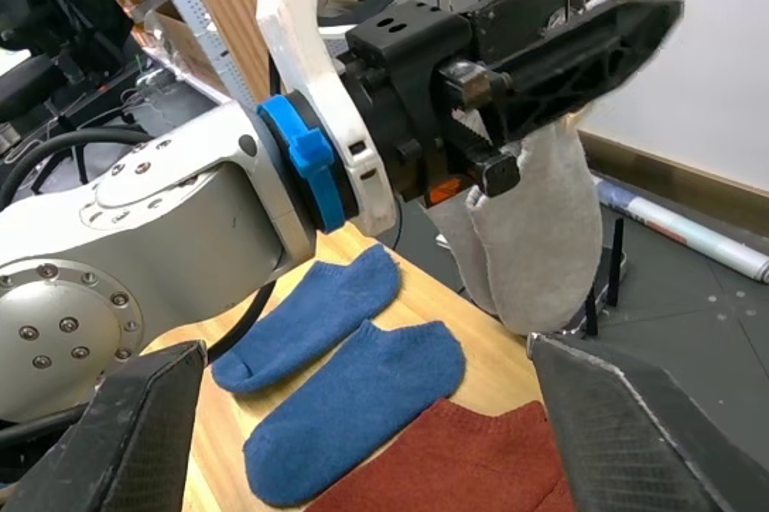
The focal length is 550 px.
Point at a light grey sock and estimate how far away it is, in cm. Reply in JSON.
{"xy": [539, 231], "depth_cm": 30.2}
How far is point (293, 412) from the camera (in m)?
0.406
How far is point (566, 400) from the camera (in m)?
0.092
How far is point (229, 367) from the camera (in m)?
0.455
